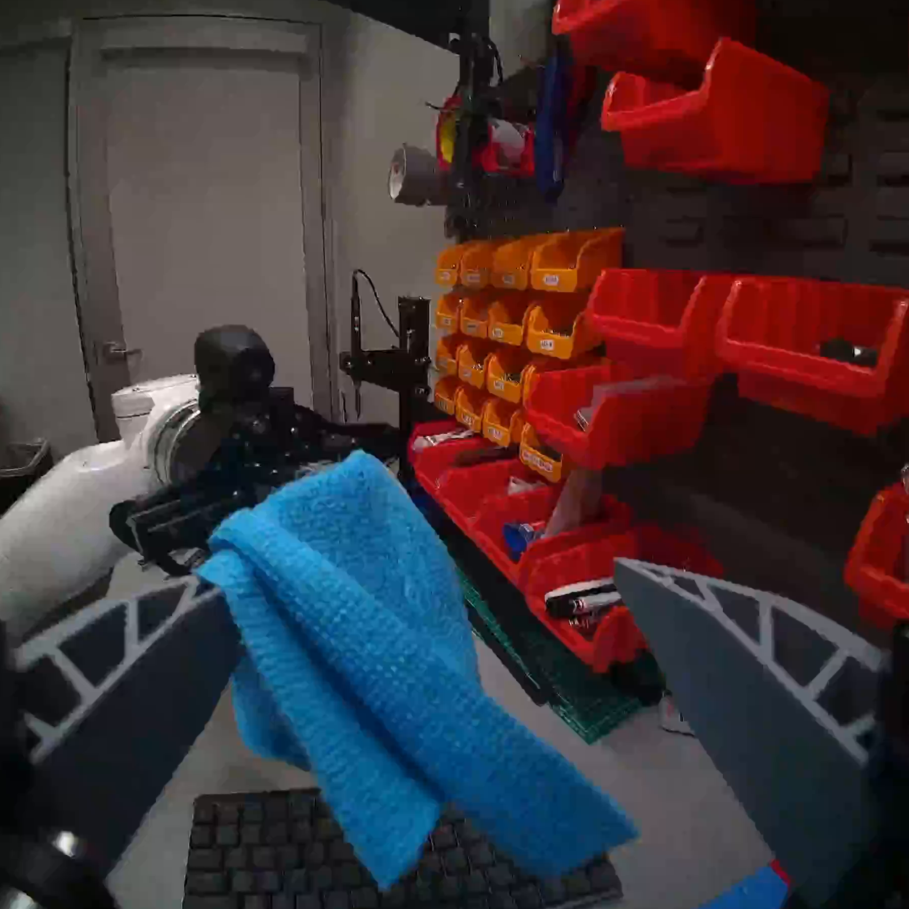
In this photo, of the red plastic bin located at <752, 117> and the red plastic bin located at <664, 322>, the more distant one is the red plastic bin located at <664, 322>.
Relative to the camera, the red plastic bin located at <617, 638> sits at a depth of 40.8 centimeters.
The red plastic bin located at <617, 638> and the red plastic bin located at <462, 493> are 29.8 centimeters apart.
